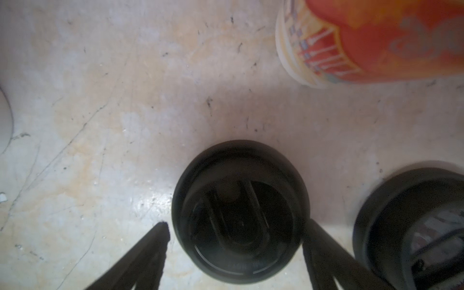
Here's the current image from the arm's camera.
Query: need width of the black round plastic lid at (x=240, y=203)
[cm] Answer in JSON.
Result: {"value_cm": 8.1}
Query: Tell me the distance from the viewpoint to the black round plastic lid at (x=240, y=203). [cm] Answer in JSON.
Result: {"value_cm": 9.7}
